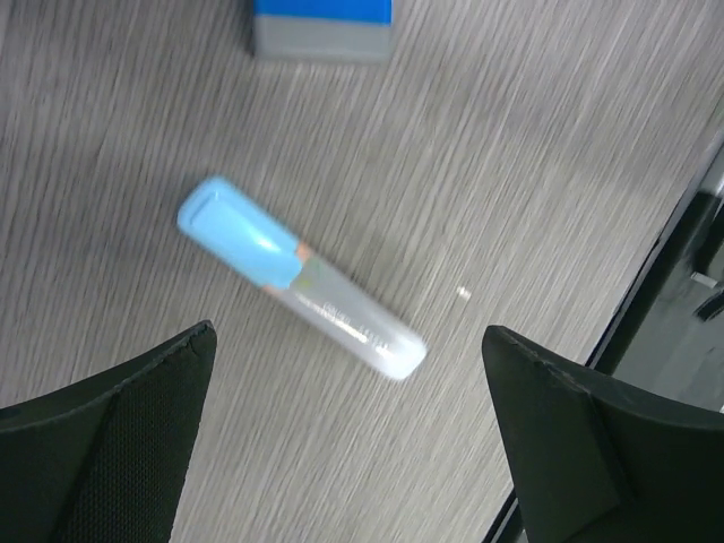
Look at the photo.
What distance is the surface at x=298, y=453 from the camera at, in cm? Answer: 21.4 cm
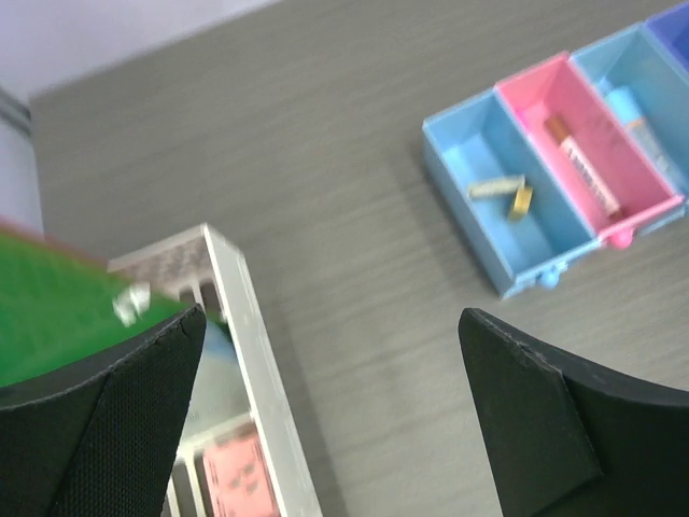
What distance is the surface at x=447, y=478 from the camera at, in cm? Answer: 36.6 cm
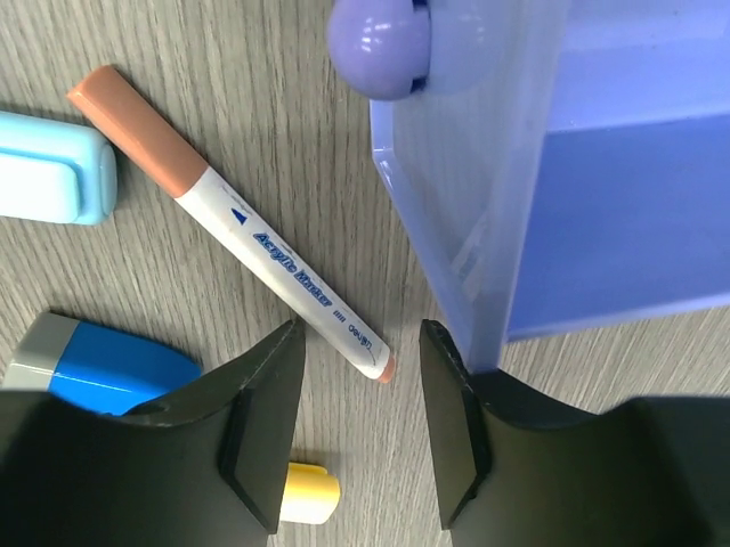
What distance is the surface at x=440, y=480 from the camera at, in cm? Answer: 10.3 cm
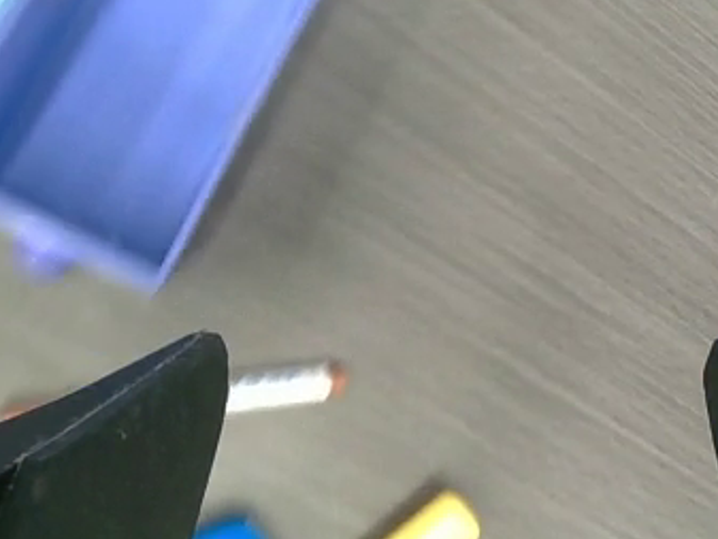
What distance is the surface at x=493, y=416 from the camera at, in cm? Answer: 35.2 cm
